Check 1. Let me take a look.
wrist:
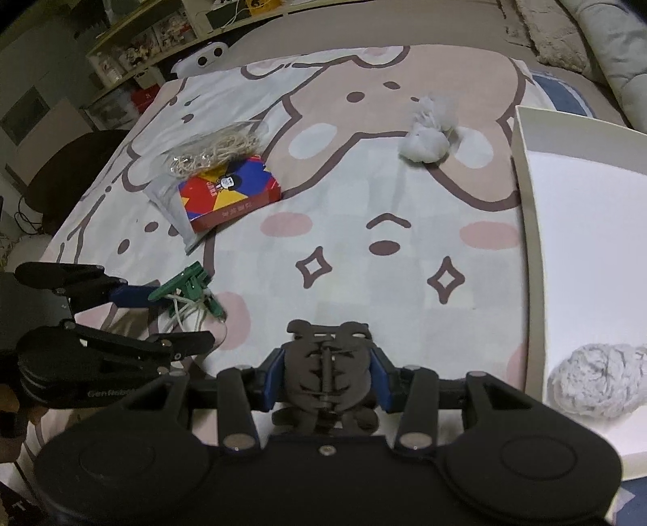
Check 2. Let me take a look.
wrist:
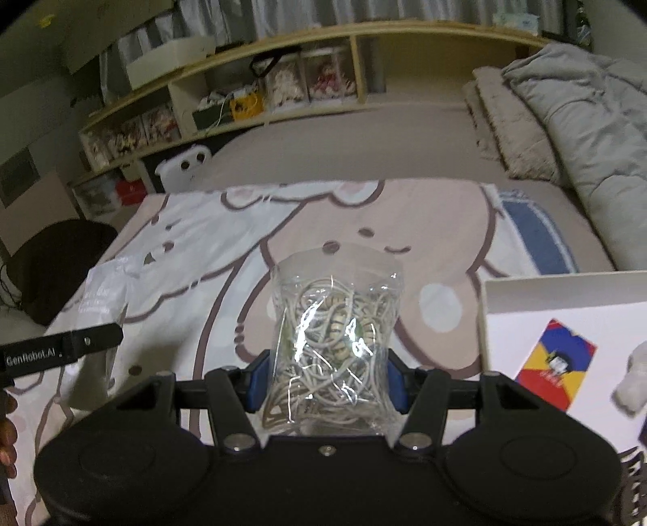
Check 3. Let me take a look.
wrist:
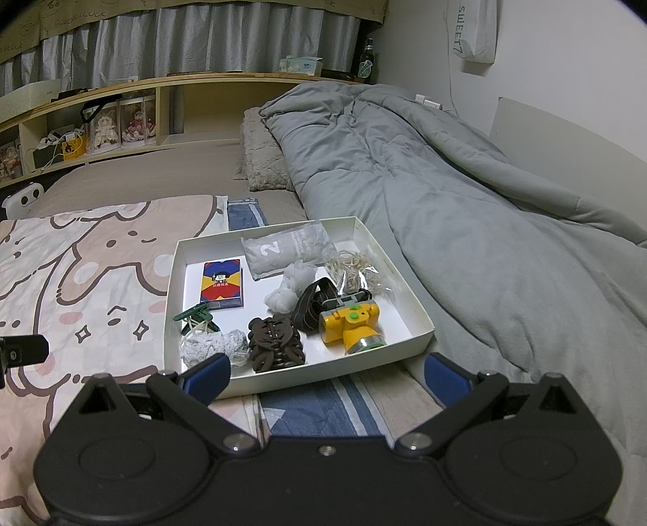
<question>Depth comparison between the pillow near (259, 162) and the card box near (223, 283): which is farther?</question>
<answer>the pillow</answer>
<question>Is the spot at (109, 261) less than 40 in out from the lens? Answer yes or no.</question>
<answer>yes</answer>
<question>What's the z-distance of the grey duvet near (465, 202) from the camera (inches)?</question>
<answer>roughly 18.6 in</answer>
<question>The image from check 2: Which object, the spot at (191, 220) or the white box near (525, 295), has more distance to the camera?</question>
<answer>the spot at (191, 220)</answer>
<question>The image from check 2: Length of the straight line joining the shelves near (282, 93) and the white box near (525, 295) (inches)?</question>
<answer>roughly 40.9 in</answer>
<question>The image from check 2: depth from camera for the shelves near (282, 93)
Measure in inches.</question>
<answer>roughly 36.7 in</answer>
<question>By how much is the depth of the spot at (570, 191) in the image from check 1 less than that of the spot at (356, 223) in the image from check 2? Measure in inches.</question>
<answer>9.1 in</answer>
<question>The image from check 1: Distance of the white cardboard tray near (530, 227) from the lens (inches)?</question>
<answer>roughly 6.7 in</answer>
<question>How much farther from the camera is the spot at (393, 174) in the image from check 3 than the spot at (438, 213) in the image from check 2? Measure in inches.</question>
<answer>8.1 in</answer>
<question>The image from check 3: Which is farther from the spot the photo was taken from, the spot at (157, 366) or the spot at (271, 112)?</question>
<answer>the spot at (271, 112)</answer>
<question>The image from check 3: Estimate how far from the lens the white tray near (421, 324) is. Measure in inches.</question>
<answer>roughly 14.6 in</answer>
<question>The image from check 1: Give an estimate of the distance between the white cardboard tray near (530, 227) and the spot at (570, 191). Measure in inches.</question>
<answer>roughly 3.4 in</answer>
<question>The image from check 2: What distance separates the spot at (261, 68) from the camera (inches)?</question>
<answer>roughly 32.9 in</answer>
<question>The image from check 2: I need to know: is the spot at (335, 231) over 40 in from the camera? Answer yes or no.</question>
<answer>no</answer>
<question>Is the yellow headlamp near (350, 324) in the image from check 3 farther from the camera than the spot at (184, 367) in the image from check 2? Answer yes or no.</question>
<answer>yes</answer>
